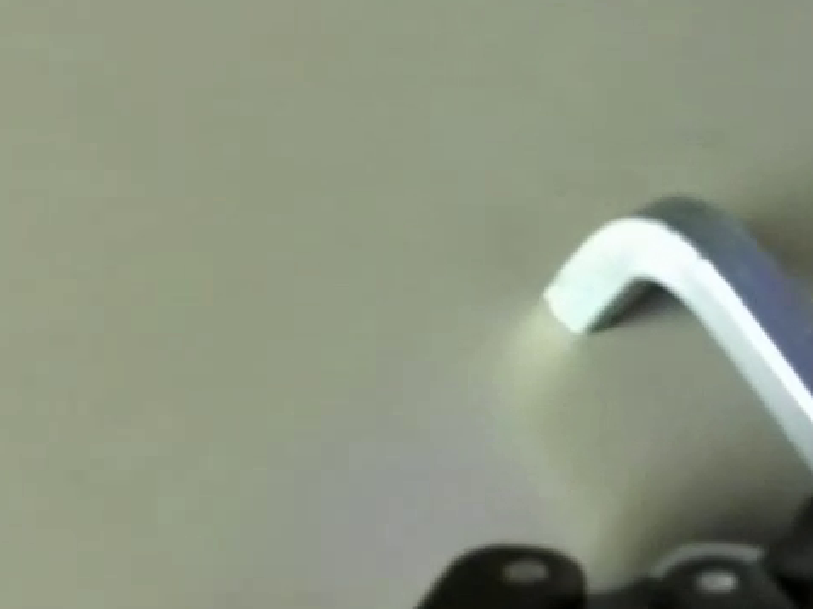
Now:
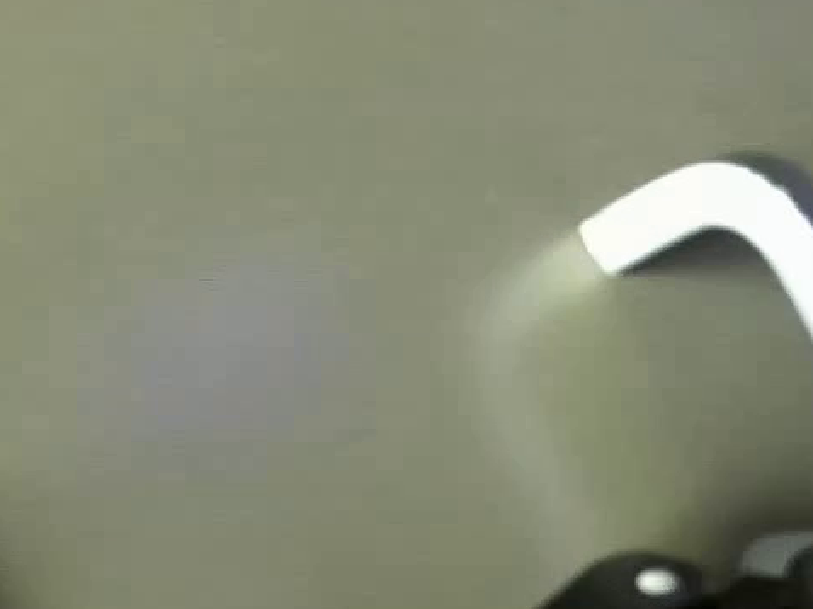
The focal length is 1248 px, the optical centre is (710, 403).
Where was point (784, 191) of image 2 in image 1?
moved
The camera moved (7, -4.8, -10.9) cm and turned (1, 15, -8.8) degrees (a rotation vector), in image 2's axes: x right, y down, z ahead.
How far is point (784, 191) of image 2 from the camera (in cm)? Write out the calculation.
In image 1: it moved, so can't triangulate
Estimated depth ~ 15.0 cm
